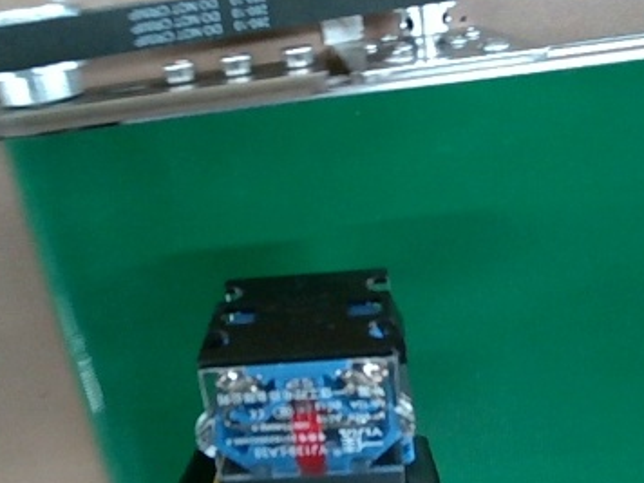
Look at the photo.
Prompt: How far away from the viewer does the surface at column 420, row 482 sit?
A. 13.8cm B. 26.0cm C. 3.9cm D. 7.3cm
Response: A

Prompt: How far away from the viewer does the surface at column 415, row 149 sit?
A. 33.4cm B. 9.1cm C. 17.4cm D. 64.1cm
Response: C

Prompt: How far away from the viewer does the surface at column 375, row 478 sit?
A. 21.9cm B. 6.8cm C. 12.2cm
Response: C

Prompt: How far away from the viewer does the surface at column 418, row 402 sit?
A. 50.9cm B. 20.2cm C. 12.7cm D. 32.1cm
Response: B

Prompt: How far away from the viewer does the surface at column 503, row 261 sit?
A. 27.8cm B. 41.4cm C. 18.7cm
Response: C

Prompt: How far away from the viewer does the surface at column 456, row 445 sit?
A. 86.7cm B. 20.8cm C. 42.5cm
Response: B

